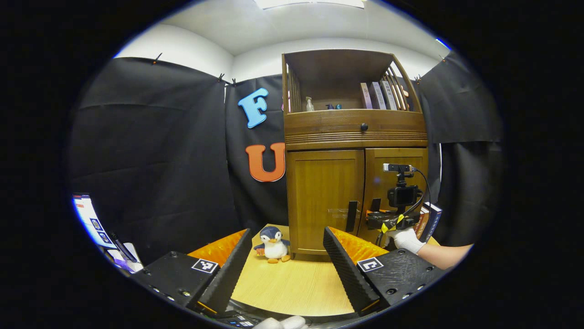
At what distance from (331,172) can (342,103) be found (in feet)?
1.86

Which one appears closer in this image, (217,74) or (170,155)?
(170,155)

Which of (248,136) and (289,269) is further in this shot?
(248,136)

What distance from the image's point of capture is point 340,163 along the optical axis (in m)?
0.46

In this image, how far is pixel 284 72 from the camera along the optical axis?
0.49 meters

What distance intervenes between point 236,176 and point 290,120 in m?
0.72

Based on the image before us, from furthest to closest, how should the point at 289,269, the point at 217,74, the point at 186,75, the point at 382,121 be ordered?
the point at 217,74 > the point at 186,75 > the point at 289,269 > the point at 382,121

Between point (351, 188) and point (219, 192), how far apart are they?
831 mm

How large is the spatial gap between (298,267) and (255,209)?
2.073ft

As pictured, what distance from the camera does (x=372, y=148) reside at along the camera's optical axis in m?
0.43

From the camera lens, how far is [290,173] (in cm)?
50.2

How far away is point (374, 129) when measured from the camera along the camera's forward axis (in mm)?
418

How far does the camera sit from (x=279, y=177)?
979 millimetres

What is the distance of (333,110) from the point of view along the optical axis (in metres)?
0.45

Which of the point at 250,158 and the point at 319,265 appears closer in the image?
the point at 319,265

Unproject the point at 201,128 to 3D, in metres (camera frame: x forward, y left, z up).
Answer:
(0.795, 0.576, 0.282)

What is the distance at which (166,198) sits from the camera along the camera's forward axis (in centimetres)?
58.5

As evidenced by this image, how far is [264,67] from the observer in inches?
39.23

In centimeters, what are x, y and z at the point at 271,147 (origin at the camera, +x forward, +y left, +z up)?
(97.4, 12.4, 14.3)

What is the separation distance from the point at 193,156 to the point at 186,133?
0.17m

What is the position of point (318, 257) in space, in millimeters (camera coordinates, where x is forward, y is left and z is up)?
(572, -139, -504)

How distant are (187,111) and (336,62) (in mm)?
917

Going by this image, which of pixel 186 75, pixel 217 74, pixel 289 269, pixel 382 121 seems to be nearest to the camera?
pixel 382 121
